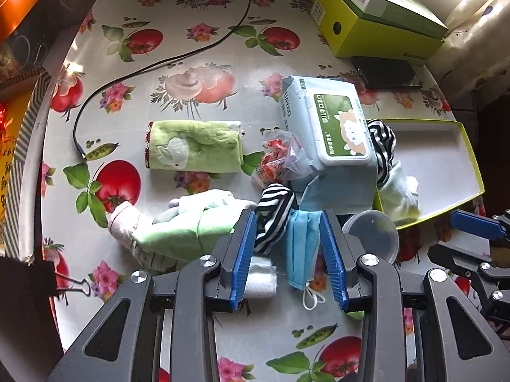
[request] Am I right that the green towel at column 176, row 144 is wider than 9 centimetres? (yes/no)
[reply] no
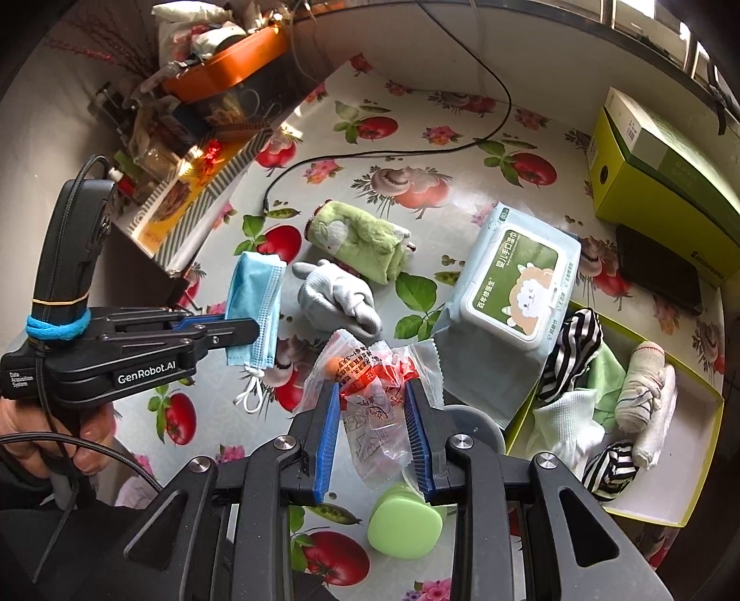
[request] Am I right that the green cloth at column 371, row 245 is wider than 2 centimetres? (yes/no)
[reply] yes
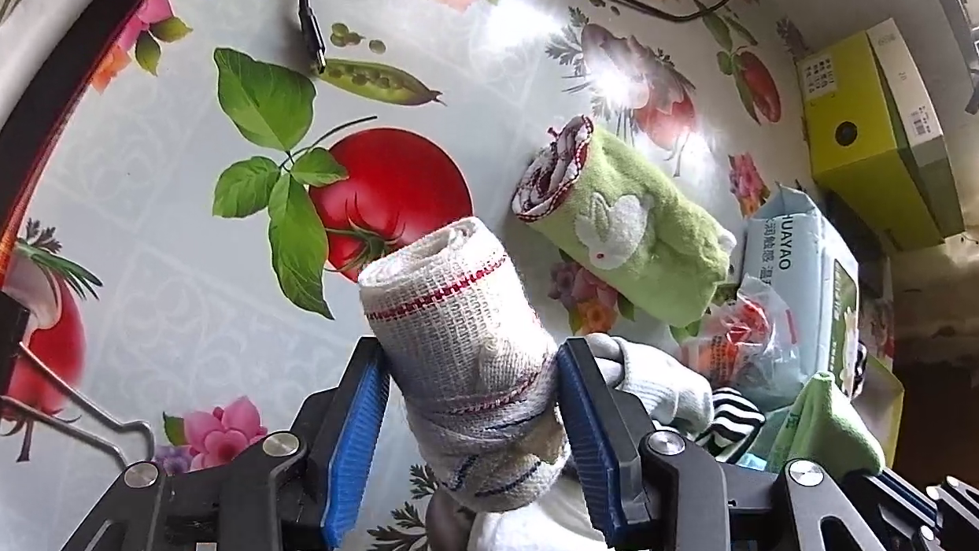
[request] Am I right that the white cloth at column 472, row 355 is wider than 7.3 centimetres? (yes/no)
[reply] no
